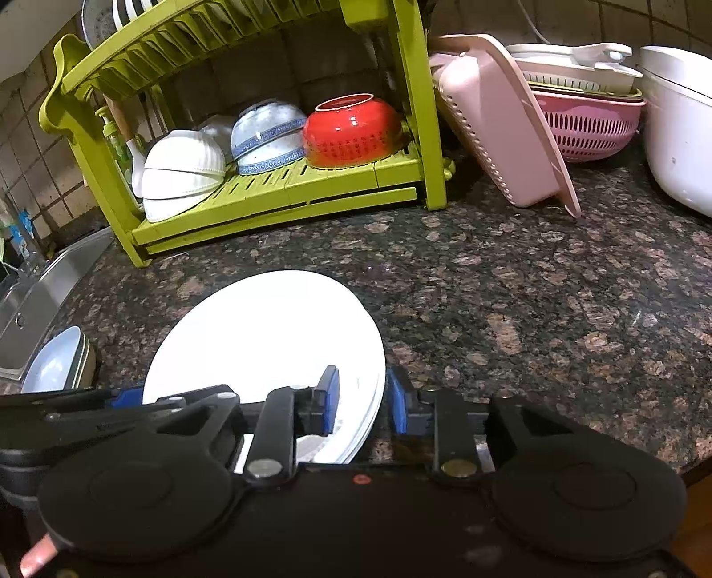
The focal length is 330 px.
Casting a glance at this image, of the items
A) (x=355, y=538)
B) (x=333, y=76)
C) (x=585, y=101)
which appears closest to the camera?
(x=355, y=538)

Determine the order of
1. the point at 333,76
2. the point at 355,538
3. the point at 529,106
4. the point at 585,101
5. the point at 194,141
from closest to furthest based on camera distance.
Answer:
the point at 355,538, the point at 529,106, the point at 585,101, the point at 194,141, the point at 333,76

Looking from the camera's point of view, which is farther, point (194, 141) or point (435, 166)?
point (194, 141)

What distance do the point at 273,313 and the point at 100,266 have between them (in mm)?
515

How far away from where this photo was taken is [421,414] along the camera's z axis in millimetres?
91

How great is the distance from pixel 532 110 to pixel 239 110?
1.683 ft

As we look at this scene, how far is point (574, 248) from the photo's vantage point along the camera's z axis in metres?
0.25

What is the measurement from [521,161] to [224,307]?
0.27 meters

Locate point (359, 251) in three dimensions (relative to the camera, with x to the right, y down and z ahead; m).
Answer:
(-0.005, -0.037, 0.308)

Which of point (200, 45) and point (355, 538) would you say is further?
point (200, 45)

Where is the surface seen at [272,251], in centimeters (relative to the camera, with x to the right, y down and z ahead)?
(-9.9, -4.3, 34.2)

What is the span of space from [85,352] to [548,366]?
15.61 inches

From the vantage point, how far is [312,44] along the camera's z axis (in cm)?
43.9

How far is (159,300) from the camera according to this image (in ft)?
1.07

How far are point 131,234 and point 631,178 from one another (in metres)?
0.69

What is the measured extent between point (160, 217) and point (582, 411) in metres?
0.46

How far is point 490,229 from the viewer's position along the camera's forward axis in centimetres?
29.3

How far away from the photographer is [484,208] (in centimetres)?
32.1

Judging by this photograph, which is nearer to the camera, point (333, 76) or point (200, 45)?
point (200, 45)

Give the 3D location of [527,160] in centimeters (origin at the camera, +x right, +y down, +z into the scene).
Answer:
(15.0, -12.2, 26.4)

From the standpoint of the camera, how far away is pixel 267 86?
48.7 cm

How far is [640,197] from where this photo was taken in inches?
11.41

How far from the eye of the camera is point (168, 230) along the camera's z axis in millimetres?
361
